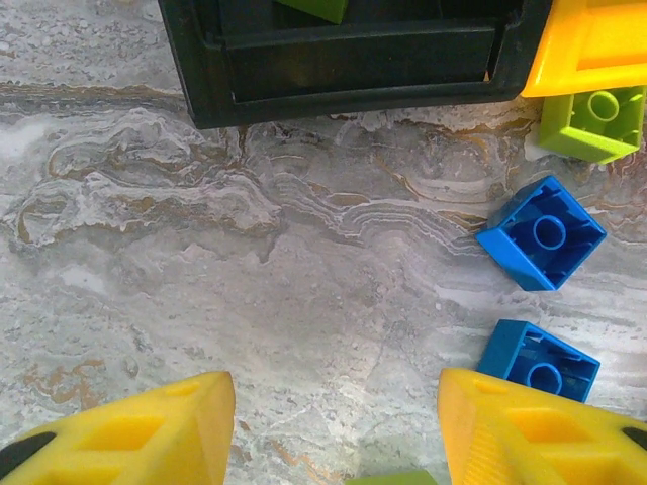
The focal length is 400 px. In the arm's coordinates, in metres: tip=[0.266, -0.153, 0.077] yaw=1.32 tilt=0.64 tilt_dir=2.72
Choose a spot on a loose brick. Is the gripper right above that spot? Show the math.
Loose brick: pixel (594, 121)
Where the gripper would land: (313, 362)
Gap right in the image ~ 0.111 m
Gap up in the image ~ 0.095 m
Image right, in the arm's axes = (cos(yaw), sin(yaw)) = (cos(1.32), sin(1.32)) = (0.248, 0.969)
Image up, in the arm's axes = (-sin(yaw), cos(yaw)) = (-0.969, 0.248)
Move = gap right * image right + gap up * image up = 0.111 * (0.248, 0.969) + 0.095 * (-0.969, 0.248) = (-0.065, 0.131) m
New position = tip + move = (0.266, -0.153) + (-0.065, 0.131) = (0.201, -0.022) m
Distance to move = sqrt((-0.065)**2 + 0.131**2) = 0.146 m
Lined up (within 0.02 m)? 0.146 >= 0.02, so no
